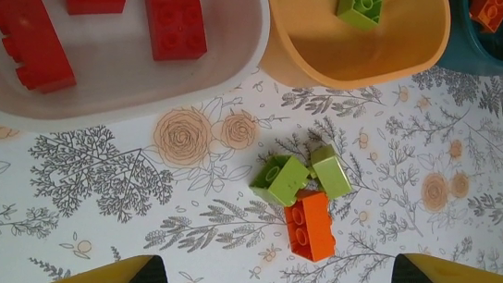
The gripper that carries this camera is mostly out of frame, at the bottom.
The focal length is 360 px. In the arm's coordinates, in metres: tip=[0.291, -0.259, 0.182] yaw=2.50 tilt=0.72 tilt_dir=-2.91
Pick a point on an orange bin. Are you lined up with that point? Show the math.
Orange bin: pixel (315, 50)
Going straight down, the gripper lands at: (154, 210)
Offset right in the picture: about 0.126 m
Offset up in the picture: about 0.123 m
Picture right, in the arm's axes = (cos(yaw), sin(yaw)) = (cos(2.50), sin(2.50)) = (-0.801, 0.598)
Picture up, in the arm's axes = (-sin(yaw), cos(yaw)) = (-0.598, -0.801)
Move = offset right * picture right + offset up * picture up = 0.126 * (-0.801, 0.598) + 0.123 * (-0.598, -0.801) = (-0.174, -0.023) m
Target = tip + move = (0.291, -0.259) + (-0.174, -0.023) = (0.117, -0.282) m
Distance to move = sqrt((-0.174)^2 + (-0.023)^2) = 0.176 m
Lined up (within 0.02 m)? 0.176 >= 0.02, so no
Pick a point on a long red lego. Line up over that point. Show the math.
Long red lego: pixel (17, 11)
Going straight down, the gripper lands at: (154, 210)
Offset right in the picture: about -0.075 m
Offset up in the picture: about 0.107 m
Picture right, in the arm's axes = (cos(yaw), sin(yaw)) = (cos(2.50), sin(2.50)) = (-0.801, 0.598)
Picture up, in the arm's axes = (-sin(yaw), cos(yaw)) = (-0.598, -0.801)
Move = offset right * picture right + offset up * picture up = -0.075 * (-0.801, 0.598) + 0.107 * (-0.598, -0.801) = (-0.004, -0.131) m
Target = tip + move = (0.291, -0.259) + (-0.004, -0.131) = (0.287, -0.390) m
Distance to move = sqrt((-0.004)^2 + (-0.131)^2) = 0.131 m
Lined up to begin with (within 0.02 m)? 0.131 >= 0.02, so no
